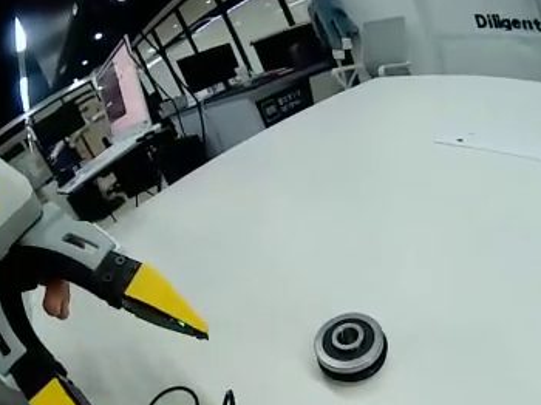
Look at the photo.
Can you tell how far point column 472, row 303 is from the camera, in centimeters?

It's roughly 18.2 cm from the lens.

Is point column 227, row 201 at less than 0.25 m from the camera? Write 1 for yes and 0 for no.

0

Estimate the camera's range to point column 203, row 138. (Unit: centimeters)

Depth: 260.1 cm.

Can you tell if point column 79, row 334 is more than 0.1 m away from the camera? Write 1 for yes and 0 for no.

1

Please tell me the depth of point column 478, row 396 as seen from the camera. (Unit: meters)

Point column 478, row 396 sits about 0.126 m away.

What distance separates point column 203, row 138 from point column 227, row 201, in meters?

That's roughly 2.249 m.

